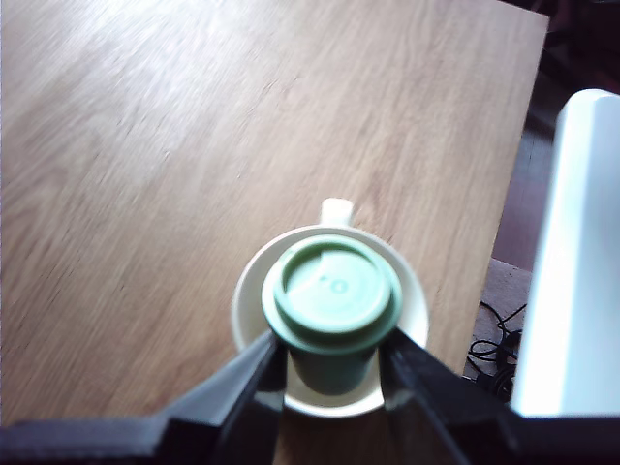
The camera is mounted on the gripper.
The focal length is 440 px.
**Question:** distance camera the capsule seen at [331, 301]
Give it in cm.
**Answer:** 9.7 cm

**Question:** Now find how far point [208, 389] is from the capsule seen at [331, 301]. Give it in cm.
**Answer:** 3.1 cm

**Question:** Could you estimate how far point [321, 287] is from the camera (cm)?
**Answer:** 10.0 cm

**Question:** Is point [208, 389] out past 5 cm from the camera?
**Answer:** yes

**Question:** What's the camera depth reading for point [605, 258] (cm)?
**Answer:** 29.7 cm

**Question:** In this picture, how far from the camera is point [610, 132] (cm)?
**Answer:** 35.0 cm

**Question:** quick check: point [400, 74] or point [426, 446] closer to cam?
**Answer:** point [426, 446]

**Question:** I'd like the distance from the camera to point [415, 244]. Give it in cm.
**Answer:** 29.3 cm

